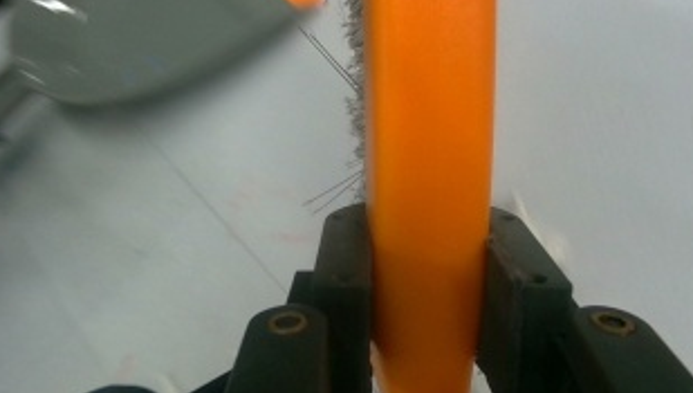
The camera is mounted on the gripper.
The depth of the brush seen at (429, 117) is 8 cm.
The straight-line distance between the brush seen at (429, 117) and pixel (202, 192) is 19 cm.
The distance from the camera to the dustpan seen at (128, 41) is 30 cm.
The dustpan seen at (128, 41) and pixel (382, 55) are 26 cm apart.
The image puts pixel (680, 203) at a depth of 18 cm.
